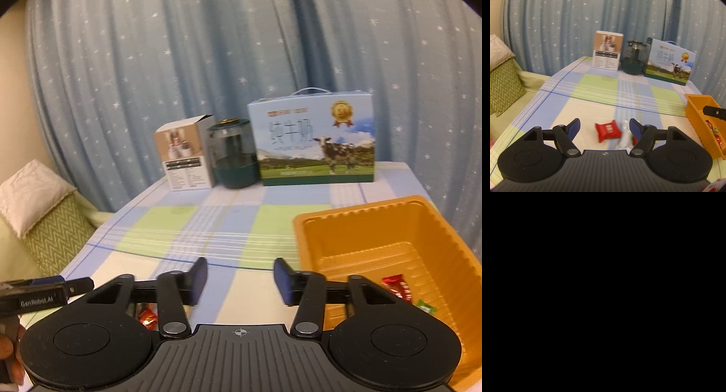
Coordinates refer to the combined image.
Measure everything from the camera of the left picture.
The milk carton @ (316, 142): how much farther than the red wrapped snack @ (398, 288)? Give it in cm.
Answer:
25.2 cm
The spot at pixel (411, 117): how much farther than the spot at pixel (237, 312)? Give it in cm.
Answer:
22.6 cm
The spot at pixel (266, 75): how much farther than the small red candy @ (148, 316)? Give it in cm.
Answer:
28.4 cm
